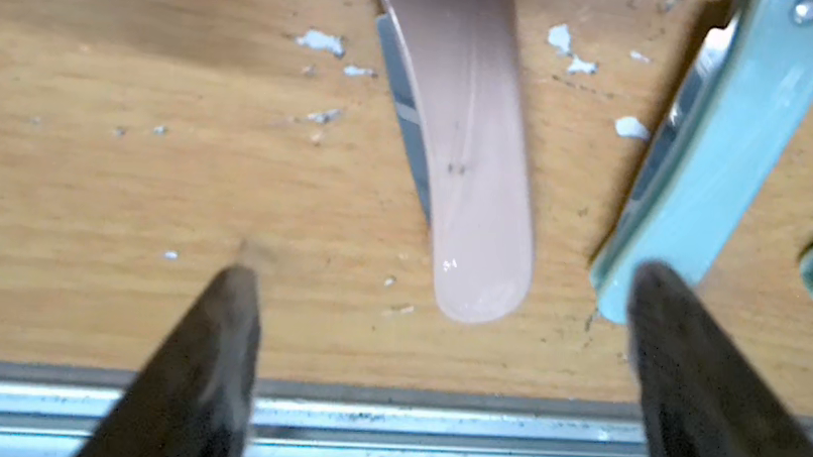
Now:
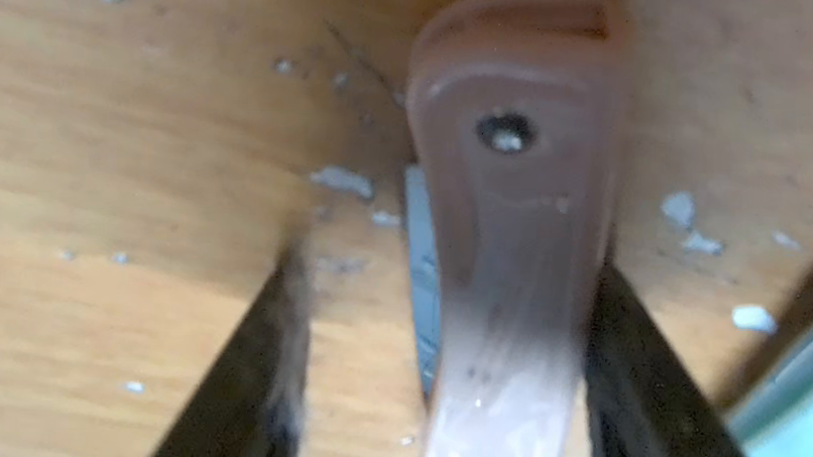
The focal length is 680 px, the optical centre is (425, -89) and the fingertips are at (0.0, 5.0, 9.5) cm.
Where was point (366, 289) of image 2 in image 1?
[345, 136]
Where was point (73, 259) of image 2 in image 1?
[123, 135]
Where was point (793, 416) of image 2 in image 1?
[667, 194]
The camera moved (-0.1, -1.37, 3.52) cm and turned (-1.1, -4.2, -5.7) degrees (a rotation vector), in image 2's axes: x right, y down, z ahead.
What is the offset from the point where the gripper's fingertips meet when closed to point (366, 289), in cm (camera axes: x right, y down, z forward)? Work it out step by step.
In image 1: (345, 136)
Lens distortion: small
Corrected for the turn = (345, 136) rotated by (1.1, 4.2, 5.7) degrees = (374, 114)
Parallax in y = 114 - 289 = -175 px
Pixels from centre = 114 - (-89) = 203 px
Depth = (focal length * move down - pixels from centre * move ahead) / parallax = (680 * (-1.37) - 203 * 3.52) / (-175) = (-931.6 - 714.56) / (-175) = -1646.16 / (-175) = 9.4 cm
Right of the camera: about -0.8 cm
Down from the camera: about 4.9 cm
Offset = (right, down, depth) - fingertips = (-0.8, 4.9, 9.4) - (0.0, 5.0, 9.5) = (-0.8, -0.1, -0.1) cm
Is that point where the fingertips would close? yes
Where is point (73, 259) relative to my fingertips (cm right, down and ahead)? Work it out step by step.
In image 1: (123, 135)
Lens distortion: small
Corrected for the turn = (123, 135) rotated by (1.1, 4.2, 5.7) degrees = (163, 87)
Parallax in y = 87 - 259 = -172 px
Pixels from centre = 87 - (-89) = 176 px
Depth = (focal length * move down - pixels from centre * move ahead) / parallax = (680 * (-1.37) - 176 * 3.52) / (-172) = (-931.6 - 619.52) / (-172) = -1551.12 / (-172) = 9.0 cm
Right of the camera: about -4.7 cm
Down from the camera: about 4.3 cm
Offset = (right, down, depth) - fingertips = (-4.7, 4.3, 9.0) - (0.0, 5.0, 9.5) = (-4.7, -0.7, -0.5) cm
Is that point where the fingertips would close? maybe
